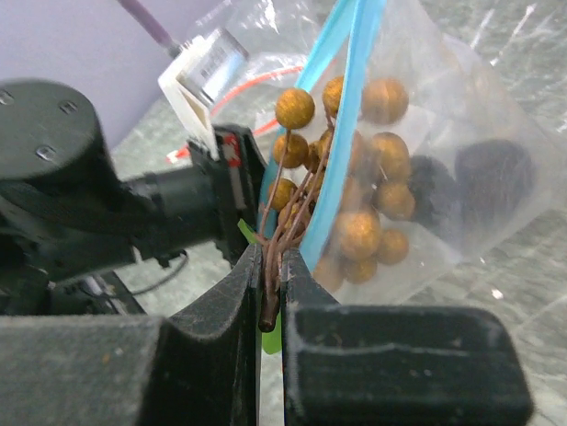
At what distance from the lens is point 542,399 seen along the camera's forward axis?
0.24m

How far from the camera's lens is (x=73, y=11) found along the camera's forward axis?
1.838 ft

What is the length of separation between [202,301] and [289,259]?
4.3 centimetres

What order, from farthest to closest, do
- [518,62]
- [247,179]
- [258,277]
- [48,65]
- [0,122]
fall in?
[48,65] → [518,62] → [247,179] → [0,122] → [258,277]

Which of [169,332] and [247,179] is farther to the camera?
[247,179]

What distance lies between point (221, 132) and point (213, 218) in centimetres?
5.3

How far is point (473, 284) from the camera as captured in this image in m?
0.29

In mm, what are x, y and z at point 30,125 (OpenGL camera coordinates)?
(-115, 40, -164)

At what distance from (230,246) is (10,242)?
0.384ft

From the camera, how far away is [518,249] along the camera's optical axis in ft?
0.94

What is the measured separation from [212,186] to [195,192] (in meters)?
0.01

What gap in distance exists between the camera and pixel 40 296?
392 mm

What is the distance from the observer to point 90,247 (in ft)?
0.66

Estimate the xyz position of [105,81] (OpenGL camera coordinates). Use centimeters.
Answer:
(-31.0, 22.8, -62.8)

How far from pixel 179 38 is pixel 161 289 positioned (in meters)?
0.49

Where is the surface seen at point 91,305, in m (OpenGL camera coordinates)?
(-0.242, -0.117, -0.457)

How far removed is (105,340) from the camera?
0.108 ft

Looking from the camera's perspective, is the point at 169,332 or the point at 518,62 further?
the point at 518,62

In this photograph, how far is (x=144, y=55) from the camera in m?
0.65

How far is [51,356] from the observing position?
32 mm

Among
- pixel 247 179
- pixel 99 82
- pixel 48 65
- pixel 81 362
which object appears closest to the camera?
pixel 81 362

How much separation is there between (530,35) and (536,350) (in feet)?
1.08

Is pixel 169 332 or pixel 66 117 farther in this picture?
pixel 66 117
